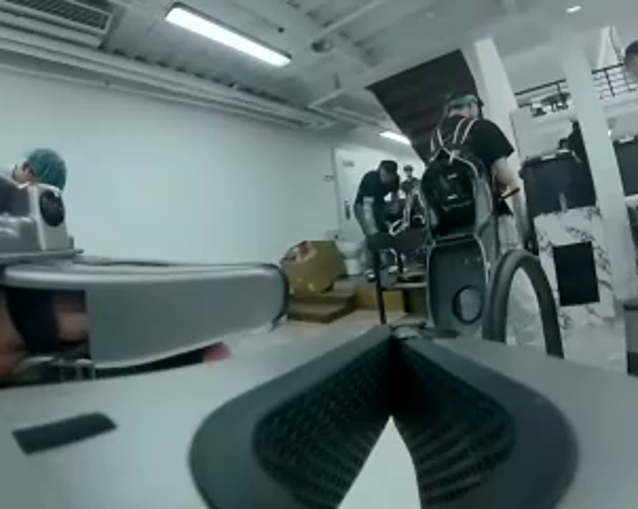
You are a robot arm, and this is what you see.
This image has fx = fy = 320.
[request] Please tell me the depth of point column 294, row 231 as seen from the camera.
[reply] Roughly 4.3 m from the viewpoint.
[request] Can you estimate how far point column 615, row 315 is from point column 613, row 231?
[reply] Estimated: 0.7 m.
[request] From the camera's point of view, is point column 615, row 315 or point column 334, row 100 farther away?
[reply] Point column 334, row 100 is the more distant one.
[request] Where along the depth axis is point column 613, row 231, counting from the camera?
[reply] Estimated at 1.8 m.
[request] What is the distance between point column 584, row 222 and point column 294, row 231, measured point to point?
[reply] Around 3.4 m, point to point.
